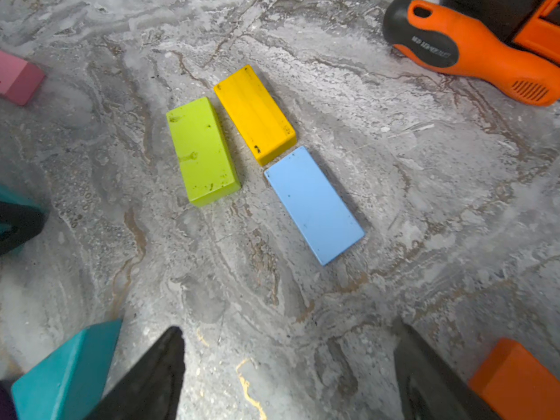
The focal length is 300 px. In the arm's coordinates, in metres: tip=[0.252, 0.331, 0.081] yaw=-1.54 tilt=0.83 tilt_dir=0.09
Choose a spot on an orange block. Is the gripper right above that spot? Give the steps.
Orange block: pixel (534, 398)
Spot straight below the gripper: (301, 324)
Error right in the image ≈ 0.103 m
Error up in the image ≈ -0.025 m
Image right, in the arm's axes = (cos(yaw), sin(yaw)) = (cos(-1.54), sin(-1.54)) = (0.031, -1.000)
Image up, in the arm's axes = (-sin(yaw), cos(yaw)) = (1.000, 0.031)
Move = error right · image right + error up · image up = 0.103 · (0.031, -1.000) + (-0.025) · (1.000, 0.031) = (-0.022, -0.104) m
Goal = tip + move = (0.252, 0.331) + (-0.022, -0.104) = (0.230, 0.227) m
Distance to move = √((-0.022)² + (-0.104)²) = 0.106 m
Lined up (within 0.02 m)? 0.106 ≥ 0.02, so no
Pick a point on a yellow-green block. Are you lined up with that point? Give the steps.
Yellow-green block: pixel (203, 149)
Spot straight below the gripper: (301, 324)
Error right in the image ≈ -0.059 m
Error up in the image ≈ 0.091 m
Image right, in the arm's axes = (cos(yaw), sin(yaw)) = (cos(-1.54), sin(-1.54)) = (0.031, -1.000)
Image up, in the arm's axes = (-sin(yaw), cos(yaw)) = (1.000, 0.031)
Move = error right · image right + error up · image up = -0.059 · (0.031, -1.000) + 0.091 · (1.000, 0.031) = (0.089, 0.062) m
Goal = tip + move = (0.252, 0.331) + (0.089, 0.062) = (0.341, 0.393) m
Distance to move = √(0.089² + 0.062²) = 0.108 m
Lined up (within 0.02 m)? 0.108 ≥ 0.02, so no
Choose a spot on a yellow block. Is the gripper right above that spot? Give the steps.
Yellow block: pixel (253, 116)
Spot straight below the gripper: (301, 324)
Error right in the image ≈ -0.030 m
Error up in the image ≈ 0.112 m
Image right, in the arm's axes = (cos(yaw), sin(yaw)) = (cos(-1.54), sin(-1.54)) = (0.031, -1.000)
Image up, in the arm's axes = (-sin(yaw), cos(yaw)) = (1.000, 0.031)
Move = error right · image right + error up · image up = -0.030 · (0.031, -1.000) + 0.112 · (1.000, 0.031) = (0.111, 0.033) m
Goal = tip + move = (0.252, 0.331) + (0.111, 0.033) = (0.363, 0.364) m
Distance to move = √(0.111² + 0.033²) = 0.116 m
Lined up (within 0.02 m)? 0.116 ≥ 0.02, so no
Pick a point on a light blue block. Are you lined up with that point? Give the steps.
Light blue block: pixel (314, 203)
Spot straight below the gripper: (301, 324)
Error right in the image ≈ 0.008 m
Error up in the image ≈ 0.059 m
Image right, in the arm's axes = (cos(yaw), sin(yaw)) = (cos(-1.54), sin(-1.54)) = (0.031, -1.000)
Image up, in the arm's axes = (-sin(yaw), cos(yaw)) = (1.000, 0.031)
Move = error right · image right + error up · image up = 0.008 · (0.031, -1.000) + 0.059 · (1.000, 0.031) = (0.059, -0.006) m
Goal = tip + move = (0.252, 0.331) + (0.059, -0.006) = (0.311, 0.325) m
Distance to move = √(0.059² + (-0.006)²) = 0.059 m
Lined up (within 0.02 m)? 0.059 ≥ 0.02, so no
